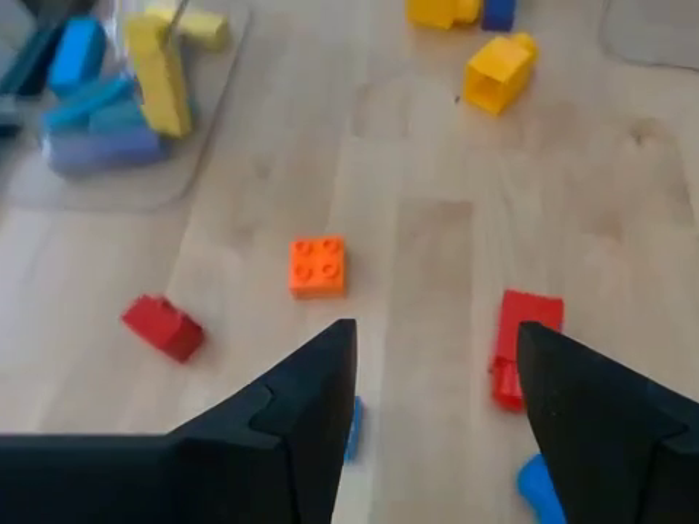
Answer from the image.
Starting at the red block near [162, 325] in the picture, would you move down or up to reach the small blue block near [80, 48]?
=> up
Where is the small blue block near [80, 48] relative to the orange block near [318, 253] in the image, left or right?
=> left
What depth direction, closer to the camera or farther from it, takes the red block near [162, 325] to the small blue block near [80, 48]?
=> farther
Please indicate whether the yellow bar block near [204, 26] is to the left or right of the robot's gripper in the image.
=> left
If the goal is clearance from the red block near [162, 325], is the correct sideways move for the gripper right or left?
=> right
